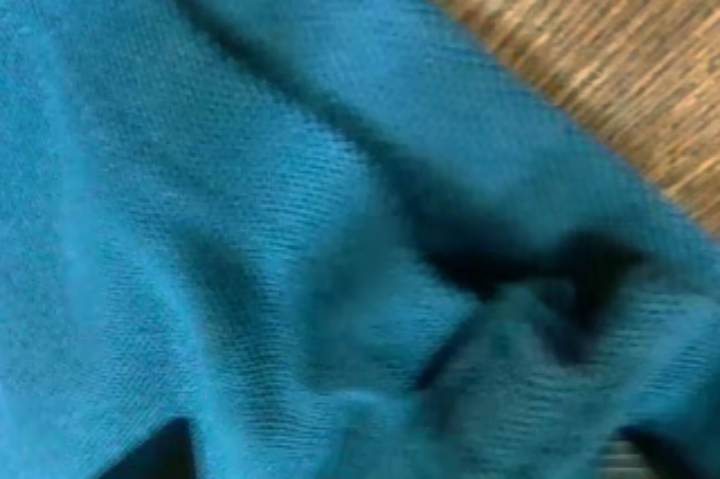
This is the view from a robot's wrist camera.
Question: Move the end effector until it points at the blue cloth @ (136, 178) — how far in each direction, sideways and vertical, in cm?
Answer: About 3.5 cm to the left and 3.4 cm up.

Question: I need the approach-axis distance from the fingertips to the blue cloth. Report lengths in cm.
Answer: I'd say 1.2 cm.

